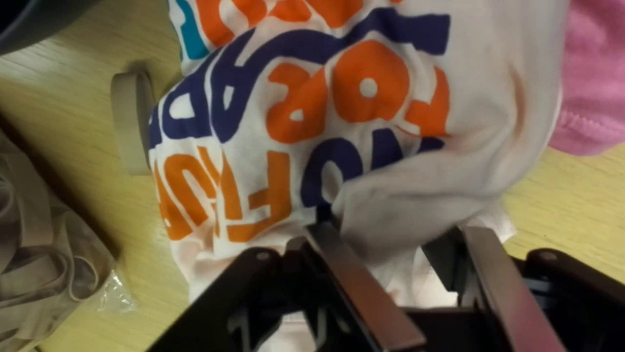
The distance from the camera to pixel x=277, y=145 comes out to 12.6 cm.
The distance from the camera to the printed cloth seen at x=332, y=122 comes out to 12.2 cm.
The distance from the camera to pixel x=124, y=239 comes out to 22.5 cm.
The distance from the camera to pixel x=80, y=158 comes out to 21.0 cm.
The distance from the camera to pixel x=572, y=205 comes out to 18.0 cm.
The distance from the camera to pixel x=87, y=30 comes out to 18.4 cm.
The range from the camera to pixel x=574, y=51 is 10.8 cm.
